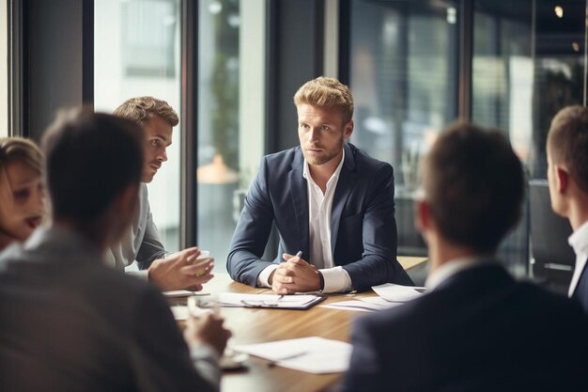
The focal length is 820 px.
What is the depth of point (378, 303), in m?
2.945
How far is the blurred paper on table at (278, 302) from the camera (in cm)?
287.3
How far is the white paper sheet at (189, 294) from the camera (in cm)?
296.2
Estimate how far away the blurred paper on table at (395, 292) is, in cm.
305.1
